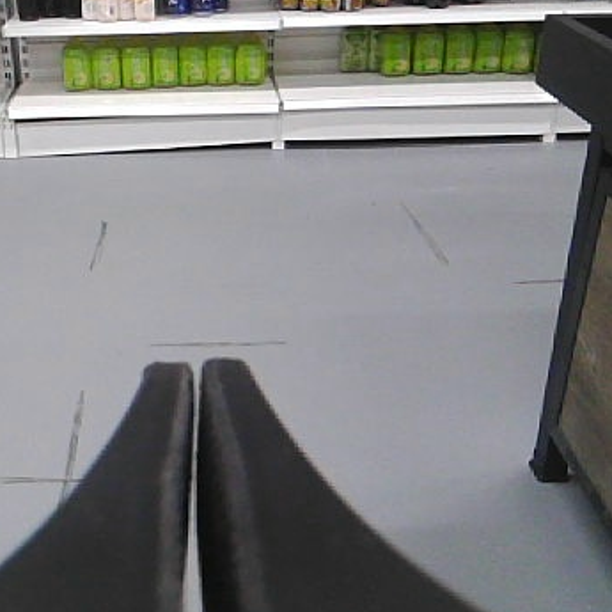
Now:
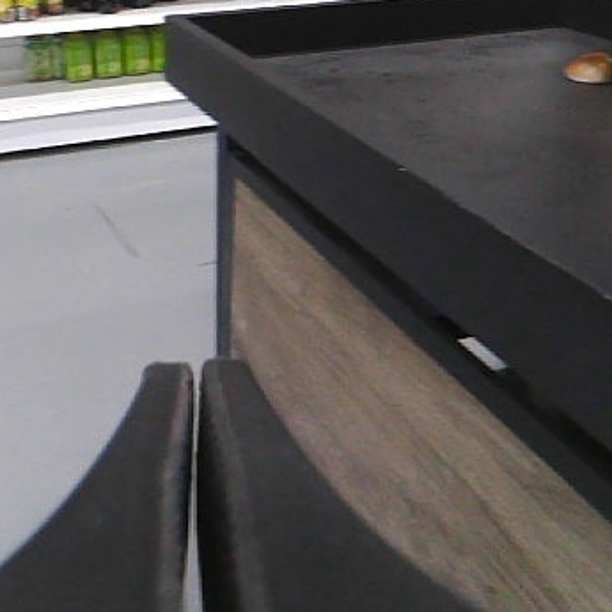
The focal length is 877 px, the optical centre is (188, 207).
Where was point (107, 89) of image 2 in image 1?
[421, 86]
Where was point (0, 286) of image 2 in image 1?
[305, 272]
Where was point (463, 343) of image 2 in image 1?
out of view
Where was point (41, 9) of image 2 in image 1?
[367, 0]
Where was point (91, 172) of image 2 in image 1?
[397, 170]
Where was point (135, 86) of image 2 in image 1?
[451, 85]
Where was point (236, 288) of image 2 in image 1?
[588, 316]
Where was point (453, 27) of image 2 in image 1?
out of view
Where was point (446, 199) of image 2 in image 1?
out of view
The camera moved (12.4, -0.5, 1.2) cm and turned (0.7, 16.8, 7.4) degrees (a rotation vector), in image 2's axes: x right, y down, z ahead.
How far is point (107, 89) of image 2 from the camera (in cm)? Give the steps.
Match in image 1: (421, 86)
Lens distortion: small
With the camera's turn undone = (421, 86) rotated by (-0.7, -16.8, -7.4) degrees = (143, 89)
Shift in x = 143 − 107 = 36 px
Pixels from centre = 143 − 188 = -45 px
Depth = (focal length × move right − pixels from centre × move ahead) / shift = (877 × 12.4 − (-45) × 1.2) / 36 = (10874.8 − (-54)) / 36 = 10928.8 / 36 = 303.6 cm
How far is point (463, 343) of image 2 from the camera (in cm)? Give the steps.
Match in image 1: out of view, so can't triangulate
Estimated depth ≈ 82.2 cm
